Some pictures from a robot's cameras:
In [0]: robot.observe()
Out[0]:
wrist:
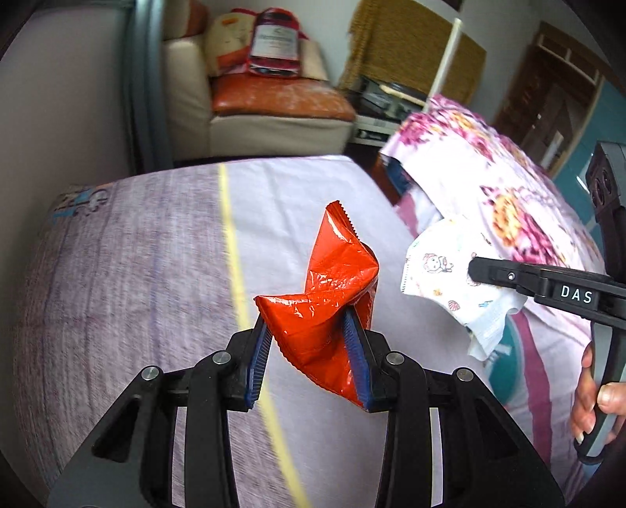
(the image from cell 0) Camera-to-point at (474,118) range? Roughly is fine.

63cm

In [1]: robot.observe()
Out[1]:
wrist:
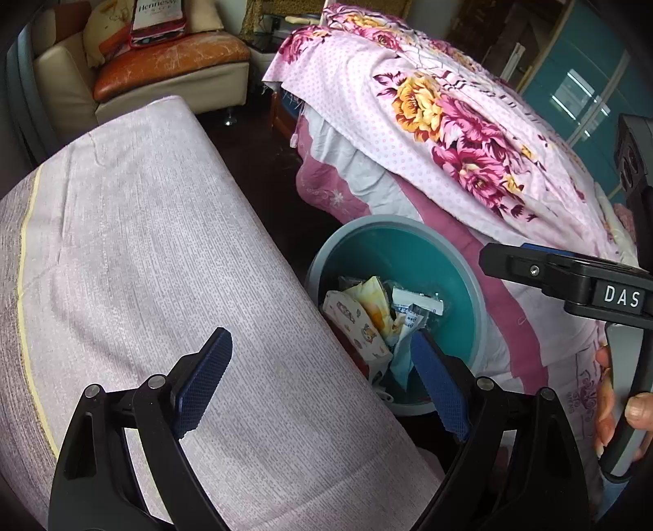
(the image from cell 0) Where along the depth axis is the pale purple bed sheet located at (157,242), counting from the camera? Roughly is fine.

24cm

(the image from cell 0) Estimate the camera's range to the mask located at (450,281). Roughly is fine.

15cm

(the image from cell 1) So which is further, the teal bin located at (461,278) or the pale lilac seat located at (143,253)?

the teal bin

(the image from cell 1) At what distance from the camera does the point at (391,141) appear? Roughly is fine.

35cm

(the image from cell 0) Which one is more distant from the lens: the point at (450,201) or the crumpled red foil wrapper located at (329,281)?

the point at (450,201)

